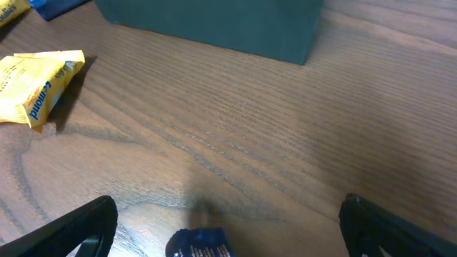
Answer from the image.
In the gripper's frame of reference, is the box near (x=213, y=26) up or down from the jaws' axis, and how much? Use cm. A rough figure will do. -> Up 7 cm.
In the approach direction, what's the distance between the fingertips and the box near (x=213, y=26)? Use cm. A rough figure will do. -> 13 cm.
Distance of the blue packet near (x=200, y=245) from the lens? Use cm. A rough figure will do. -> 12 cm.
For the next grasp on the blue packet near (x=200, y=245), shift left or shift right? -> Left.
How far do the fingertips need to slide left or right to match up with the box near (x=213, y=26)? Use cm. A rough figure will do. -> Left 1 cm.
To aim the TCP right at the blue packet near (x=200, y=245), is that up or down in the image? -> Down.
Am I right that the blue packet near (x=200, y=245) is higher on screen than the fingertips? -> No.
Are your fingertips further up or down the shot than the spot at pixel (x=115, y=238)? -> Up.
